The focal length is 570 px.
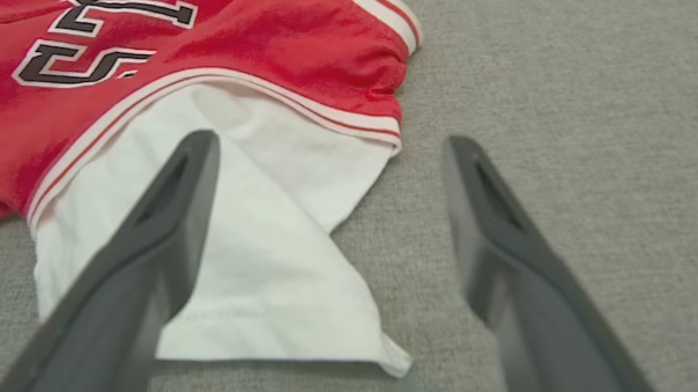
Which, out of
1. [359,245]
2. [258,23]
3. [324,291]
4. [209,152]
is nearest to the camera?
[209,152]

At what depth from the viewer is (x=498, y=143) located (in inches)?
8.64

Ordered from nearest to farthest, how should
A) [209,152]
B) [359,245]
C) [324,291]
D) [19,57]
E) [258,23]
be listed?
[209,152] → [324,291] → [359,245] → [258,23] → [19,57]

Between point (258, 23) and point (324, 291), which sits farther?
point (258, 23)

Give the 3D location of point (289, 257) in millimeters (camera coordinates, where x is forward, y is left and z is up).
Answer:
(168, 17, -17)

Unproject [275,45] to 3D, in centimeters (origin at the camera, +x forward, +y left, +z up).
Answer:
(22.4, 3.0, 6.1)

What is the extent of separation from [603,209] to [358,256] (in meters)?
0.087

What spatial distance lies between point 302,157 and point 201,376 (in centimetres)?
7.6

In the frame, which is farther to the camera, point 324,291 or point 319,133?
point 319,133

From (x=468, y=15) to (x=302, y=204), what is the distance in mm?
143

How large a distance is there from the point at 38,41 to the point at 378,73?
156mm

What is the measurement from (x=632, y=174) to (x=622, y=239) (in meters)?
0.030

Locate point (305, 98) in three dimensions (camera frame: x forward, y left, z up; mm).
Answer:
(212, 16, 37)

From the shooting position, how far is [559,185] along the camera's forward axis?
207 mm

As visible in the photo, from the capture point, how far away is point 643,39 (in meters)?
0.253

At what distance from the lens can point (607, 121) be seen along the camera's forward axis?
0.224 metres

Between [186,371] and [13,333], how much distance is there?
6.1cm

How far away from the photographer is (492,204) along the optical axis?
0.302 ft

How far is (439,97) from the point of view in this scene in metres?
0.237

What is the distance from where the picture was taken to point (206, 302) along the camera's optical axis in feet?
0.557

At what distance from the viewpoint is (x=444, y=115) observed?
23.1cm

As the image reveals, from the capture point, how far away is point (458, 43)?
10.18 inches

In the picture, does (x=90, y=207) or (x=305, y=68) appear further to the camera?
(x=305, y=68)
